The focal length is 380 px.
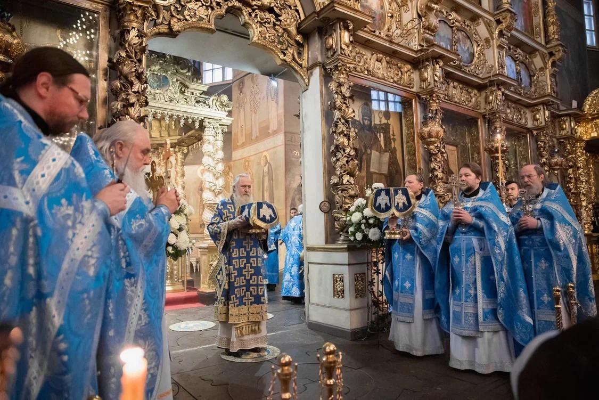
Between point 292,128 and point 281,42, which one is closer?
point 281,42

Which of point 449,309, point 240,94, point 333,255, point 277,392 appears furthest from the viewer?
point 240,94

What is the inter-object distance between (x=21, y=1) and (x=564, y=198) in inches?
242

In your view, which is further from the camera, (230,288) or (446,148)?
(446,148)

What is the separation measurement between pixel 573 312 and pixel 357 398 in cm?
183

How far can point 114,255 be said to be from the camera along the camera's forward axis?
1.93 meters

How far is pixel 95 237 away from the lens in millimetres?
1475

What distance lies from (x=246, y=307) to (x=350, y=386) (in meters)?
1.61

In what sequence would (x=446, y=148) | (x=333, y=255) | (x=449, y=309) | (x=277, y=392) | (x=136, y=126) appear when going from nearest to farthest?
(x=136, y=126), (x=277, y=392), (x=449, y=309), (x=333, y=255), (x=446, y=148)

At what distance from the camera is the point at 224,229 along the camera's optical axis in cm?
476

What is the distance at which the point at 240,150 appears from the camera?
16953 millimetres

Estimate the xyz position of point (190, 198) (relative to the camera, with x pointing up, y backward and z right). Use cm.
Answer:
(5, -1661, -470)

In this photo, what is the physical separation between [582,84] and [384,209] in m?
13.3

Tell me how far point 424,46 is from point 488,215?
4.31m

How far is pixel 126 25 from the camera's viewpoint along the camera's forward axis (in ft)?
13.5

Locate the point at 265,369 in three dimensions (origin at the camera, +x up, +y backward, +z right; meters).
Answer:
(-1.85, -4.20, -0.37)

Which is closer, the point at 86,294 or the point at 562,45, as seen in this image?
the point at 86,294

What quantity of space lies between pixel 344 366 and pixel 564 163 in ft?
33.7

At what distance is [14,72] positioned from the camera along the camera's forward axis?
4.91 feet

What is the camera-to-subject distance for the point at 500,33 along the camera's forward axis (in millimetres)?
9625

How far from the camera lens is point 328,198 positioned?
19.8ft

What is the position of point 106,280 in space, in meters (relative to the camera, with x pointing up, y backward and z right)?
(-0.32, -1.54, -0.77)

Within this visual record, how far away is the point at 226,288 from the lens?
15.5ft
